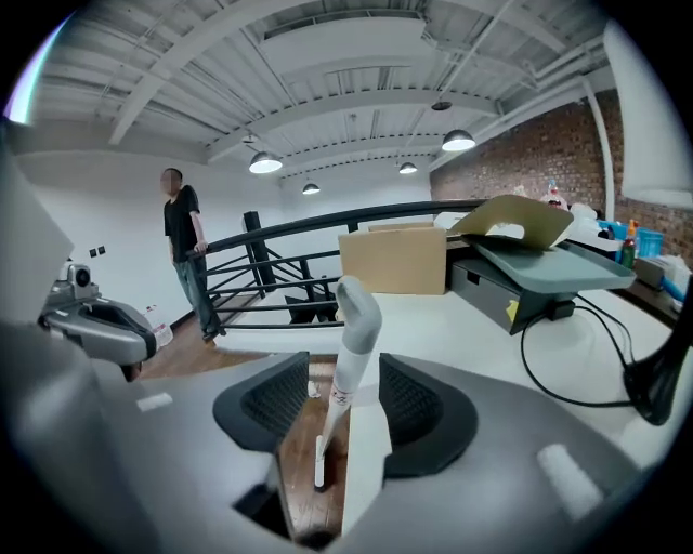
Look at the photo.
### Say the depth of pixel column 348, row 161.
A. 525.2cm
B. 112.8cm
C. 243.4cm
A

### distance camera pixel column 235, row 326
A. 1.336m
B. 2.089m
A

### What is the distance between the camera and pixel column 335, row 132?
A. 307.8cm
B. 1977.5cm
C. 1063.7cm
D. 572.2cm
A

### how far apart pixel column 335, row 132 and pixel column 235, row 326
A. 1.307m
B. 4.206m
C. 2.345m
B

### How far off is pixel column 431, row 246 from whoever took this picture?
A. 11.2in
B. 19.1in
A

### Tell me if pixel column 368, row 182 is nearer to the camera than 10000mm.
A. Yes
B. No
A

